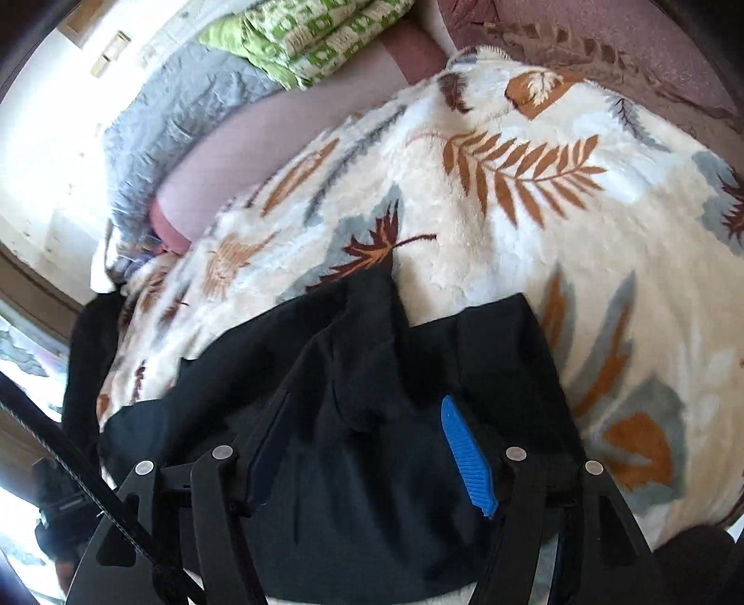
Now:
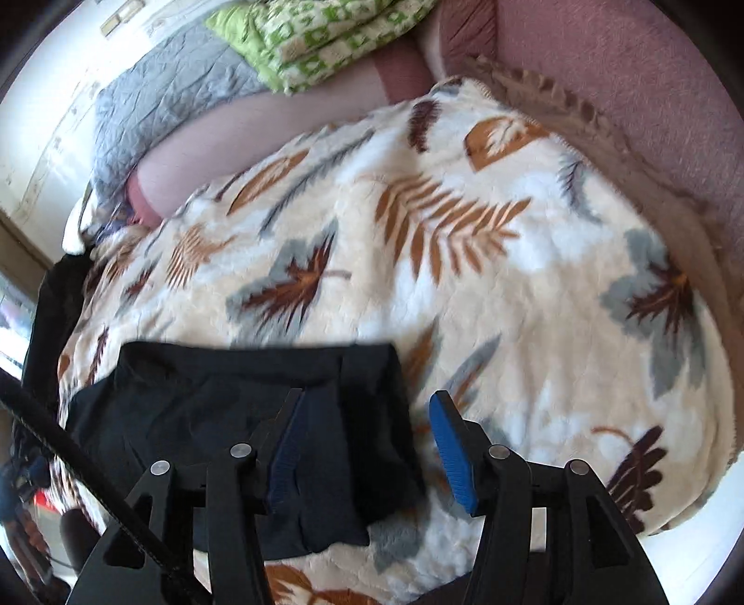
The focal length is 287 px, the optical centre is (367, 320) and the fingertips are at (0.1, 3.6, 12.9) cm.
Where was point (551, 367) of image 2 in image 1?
[692, 299]
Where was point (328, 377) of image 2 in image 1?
[443, 357]
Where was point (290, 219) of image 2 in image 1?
[339, 198]
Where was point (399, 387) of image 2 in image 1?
[544, 353]
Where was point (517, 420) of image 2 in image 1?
[680, 368]
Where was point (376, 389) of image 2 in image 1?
[517, 360]
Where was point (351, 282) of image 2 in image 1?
[438, 242]
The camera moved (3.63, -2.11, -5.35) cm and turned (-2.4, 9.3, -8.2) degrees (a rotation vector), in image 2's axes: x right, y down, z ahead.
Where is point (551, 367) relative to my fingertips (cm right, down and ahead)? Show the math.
Match in image 1: (692, 299)
Lens distortion: too large to triangulate
Depth by eye ≈ 14.9 cm
Right of the camera ≈ 11.4 cm
Down from the camera ≈ 2.9 cm
Offset = (right, down, depth) − fingertips = (11.4, 2.9, 14.9) − (0.1, 3.6, 12.9) = (11.3, -0.7, 2.0) cm
Is that point where the fingertips would close? no
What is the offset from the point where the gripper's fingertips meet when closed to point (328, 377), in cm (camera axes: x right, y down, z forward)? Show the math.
Match in image 1: (443, 357)
Lens distortion: small
Corrected for the turn = (443, 357) rotated by (2.4, -9.3, 8.2) degrees = (390, 351)
Disparity in x = 390 − 328 = 62 px
Pixels from centre = 390 − 367 = 23 px
Depth = (focal length × move right − pixels from centre × move ahead) ÷ disparity = (287 × 3.63 − 23 × (-5.35)) ÷ 62 = (1041.81 − (-123.05)) ÷ 62 = 1164.86 ÷ 62 = 18.8 cm
Right of the camera = (x − centre x) × depth ÷ focal length = (328 − 367) × 18.8 ÷ 287 = -2.6 cm
Down from the camera = (y − centre y) × depth ÷ focal length = (377 − 320) × 18.8 ÷ 287 = 3.7 cm
Offset = (right, down, depth) − fingertips = (-2.6, 3.7, 18.8) − (0.1, 3.6, 12.9) = (-2.7, 0.1, 5.9) cm
Is that point where the fingertips would close? no
